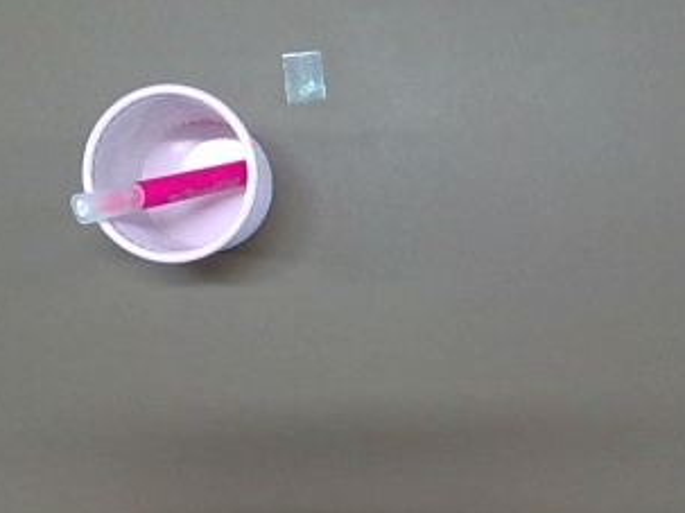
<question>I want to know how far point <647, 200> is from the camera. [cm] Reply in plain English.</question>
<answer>Seen from the camera, point <647, 200> lies at a depth of 52.6 cm.</answer>
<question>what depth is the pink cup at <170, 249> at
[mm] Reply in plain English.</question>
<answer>Along the camera's viewing axis, the pink cup at <170, 249> is 483 mm out.</answer>
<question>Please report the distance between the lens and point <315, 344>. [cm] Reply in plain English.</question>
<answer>The camera sees point <315, 344> at a depth of 53.9 cm.</answer>
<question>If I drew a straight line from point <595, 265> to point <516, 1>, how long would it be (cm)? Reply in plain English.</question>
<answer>In the real scene, point <595, 265> and point <516, 1> are separated by 16.2 cm, point to point.</answer>
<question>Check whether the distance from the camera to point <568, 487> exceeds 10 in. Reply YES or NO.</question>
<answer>YES.</answer>
